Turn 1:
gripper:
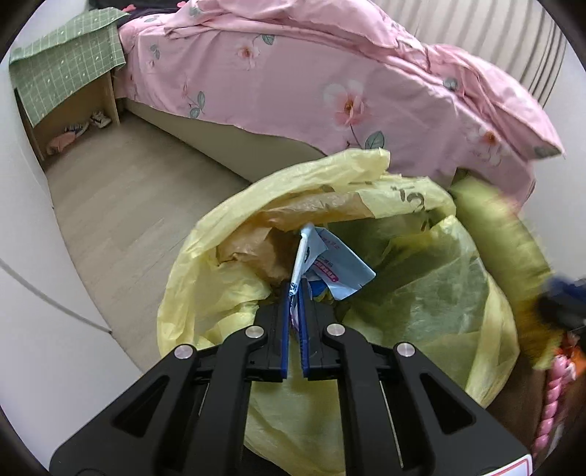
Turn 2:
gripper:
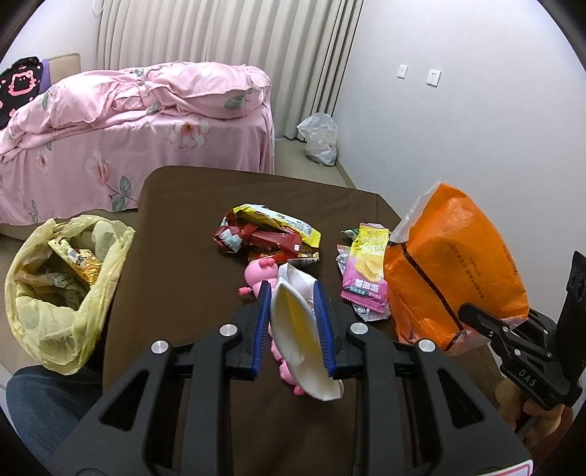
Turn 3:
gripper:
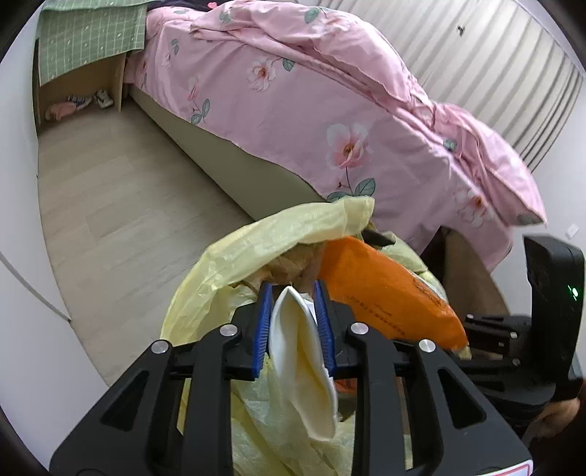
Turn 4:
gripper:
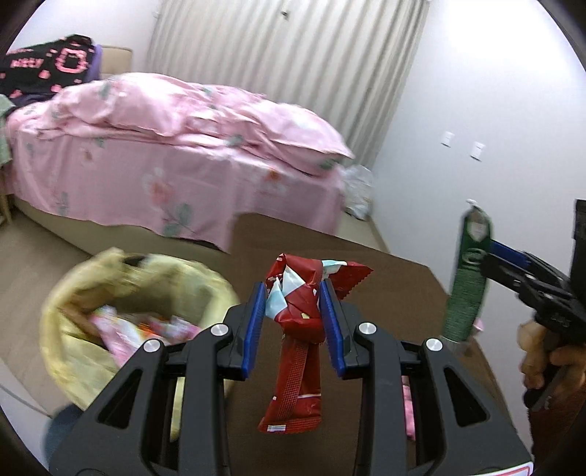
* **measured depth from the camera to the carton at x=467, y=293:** 5.4in
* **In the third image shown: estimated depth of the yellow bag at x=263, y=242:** 4.7in
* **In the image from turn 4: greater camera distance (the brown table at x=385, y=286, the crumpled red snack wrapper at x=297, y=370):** The brown table
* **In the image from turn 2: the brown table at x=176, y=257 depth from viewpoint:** 9.5in
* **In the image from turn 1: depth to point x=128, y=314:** 19.7in
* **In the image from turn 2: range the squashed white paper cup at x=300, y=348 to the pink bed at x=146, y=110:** 24.9in
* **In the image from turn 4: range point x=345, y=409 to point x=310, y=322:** 6.4in
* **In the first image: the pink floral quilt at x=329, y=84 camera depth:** 15.7in
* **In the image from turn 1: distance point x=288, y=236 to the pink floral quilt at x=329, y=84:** 17.1in
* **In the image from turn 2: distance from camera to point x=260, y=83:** 24.8in
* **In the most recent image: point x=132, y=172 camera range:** 19.0in
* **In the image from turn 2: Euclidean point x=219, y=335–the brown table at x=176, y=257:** 7.9in
